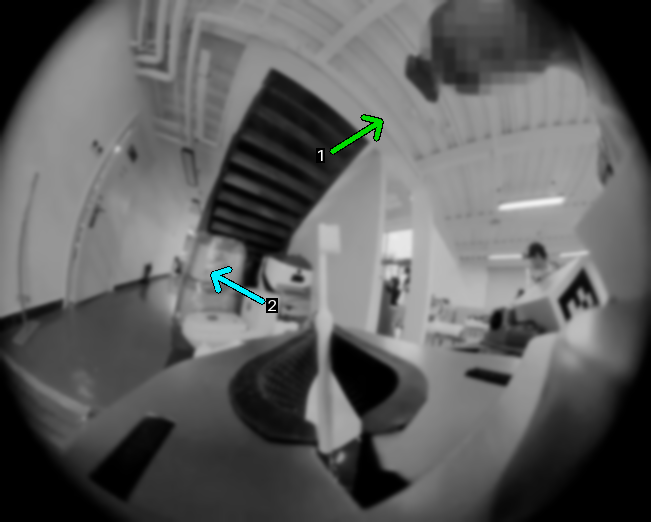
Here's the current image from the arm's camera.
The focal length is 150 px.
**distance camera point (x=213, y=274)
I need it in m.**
1.14 meters

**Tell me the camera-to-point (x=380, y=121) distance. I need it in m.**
1.12 meters

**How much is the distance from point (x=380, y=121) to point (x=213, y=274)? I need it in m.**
2.06 meters

